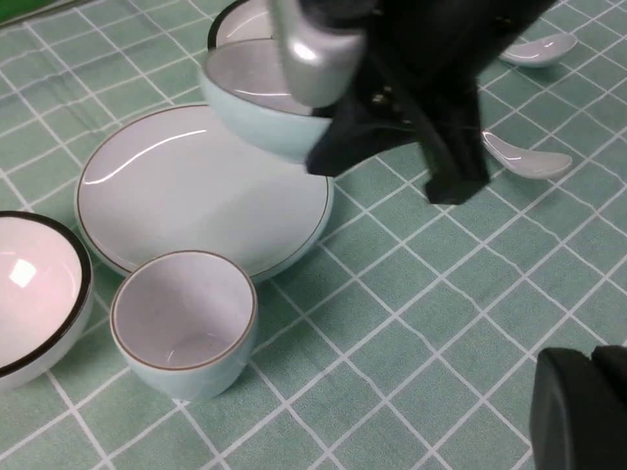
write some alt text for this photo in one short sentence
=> black robot parts over pale dishes on a green tablecloth with a white grid pattern.
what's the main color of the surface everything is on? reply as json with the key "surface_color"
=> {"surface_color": "green"}
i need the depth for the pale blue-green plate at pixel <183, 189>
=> 44.3 cm
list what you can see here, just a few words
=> plate, cup, bowls, two spoons, black robot parts, tablecloth
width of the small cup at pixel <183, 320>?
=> 7.7 cm
